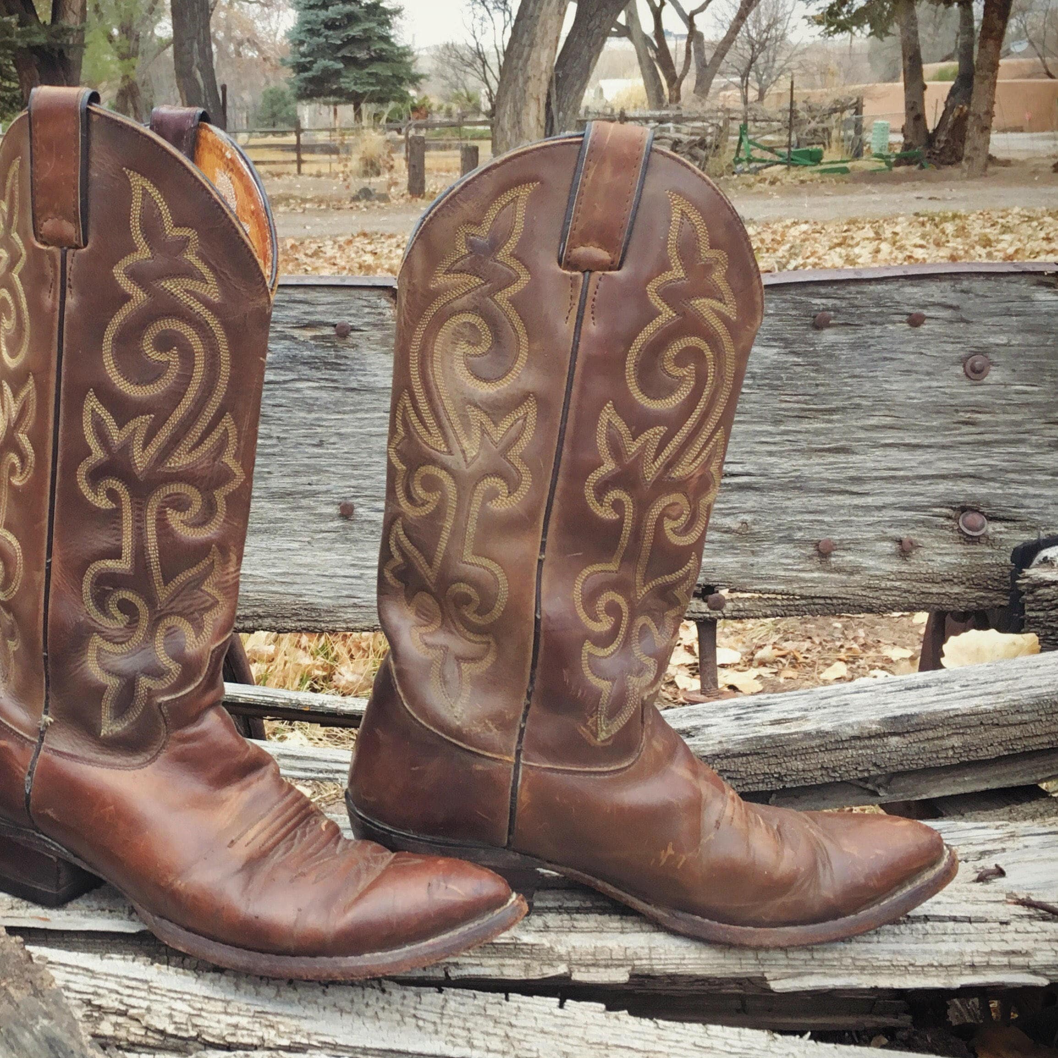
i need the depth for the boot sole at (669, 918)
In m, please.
roughly 0.873 m

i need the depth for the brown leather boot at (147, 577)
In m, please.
roughly 0.840 m

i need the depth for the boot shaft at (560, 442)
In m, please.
roughly 0.828 m

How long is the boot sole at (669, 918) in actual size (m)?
roughly 0.286 m

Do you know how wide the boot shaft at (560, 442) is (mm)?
roughly 156 mm

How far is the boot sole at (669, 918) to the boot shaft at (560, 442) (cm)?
roughly 24.4 cm

